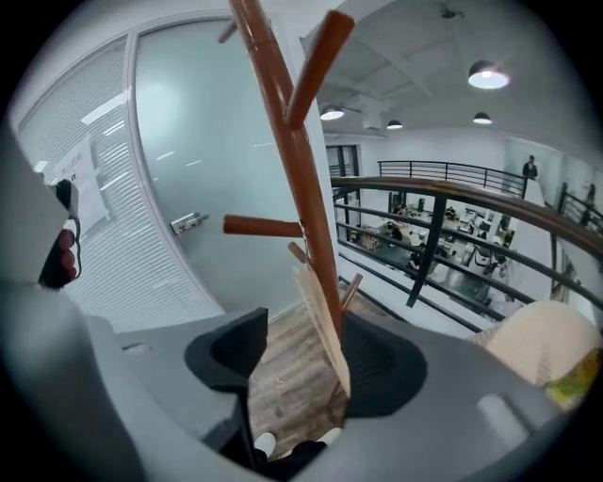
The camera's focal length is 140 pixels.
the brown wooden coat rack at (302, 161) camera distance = 140mm
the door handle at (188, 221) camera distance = 664mm
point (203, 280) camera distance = 808mm
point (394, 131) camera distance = 4635mm
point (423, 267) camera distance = 728mm
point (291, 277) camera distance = 1202mm
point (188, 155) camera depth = 567mm
